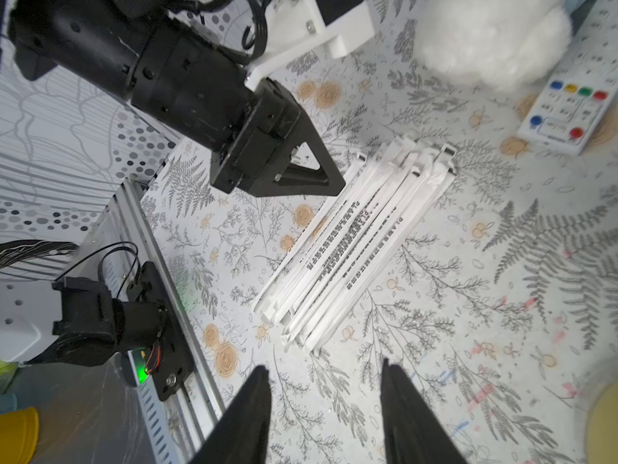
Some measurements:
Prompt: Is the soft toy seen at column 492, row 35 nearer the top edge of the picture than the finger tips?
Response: Yes

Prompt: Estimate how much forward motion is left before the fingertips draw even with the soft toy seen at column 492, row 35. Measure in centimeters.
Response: Approx. 19.9 centimeters

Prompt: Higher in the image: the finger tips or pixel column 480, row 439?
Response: The finger tips

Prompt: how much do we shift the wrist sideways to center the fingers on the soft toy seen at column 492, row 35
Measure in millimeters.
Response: 129 millimeters to the right

